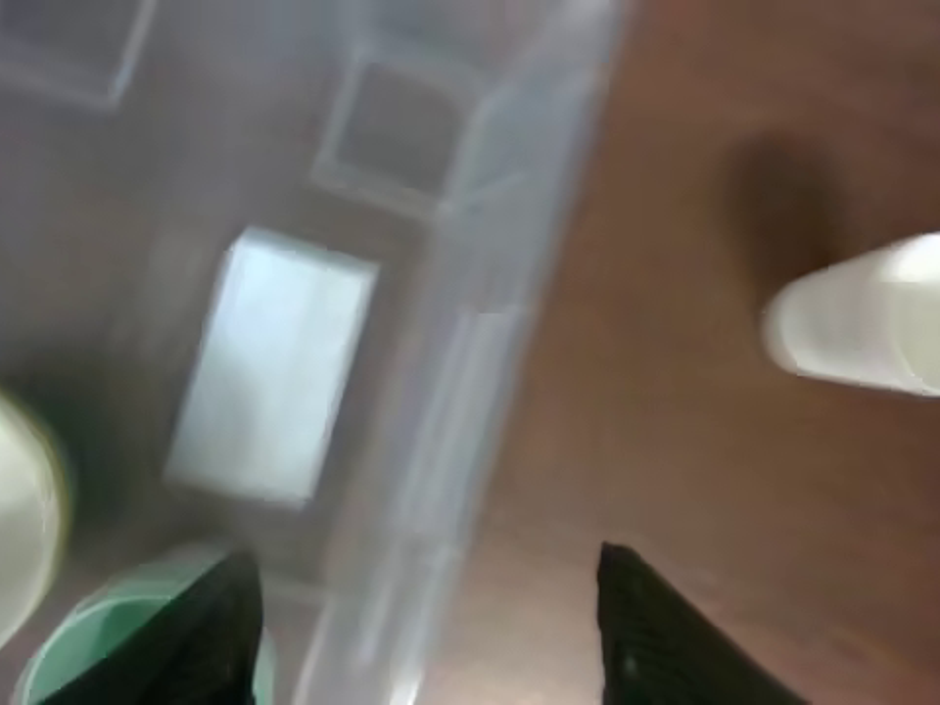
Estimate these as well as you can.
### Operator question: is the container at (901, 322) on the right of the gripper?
Yes.

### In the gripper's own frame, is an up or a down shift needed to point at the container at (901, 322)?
Go down.

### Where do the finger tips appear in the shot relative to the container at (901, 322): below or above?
In the shot, the finger tips are below the container at (901, 322).

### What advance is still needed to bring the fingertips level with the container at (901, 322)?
0.210 meters along the approach axis.

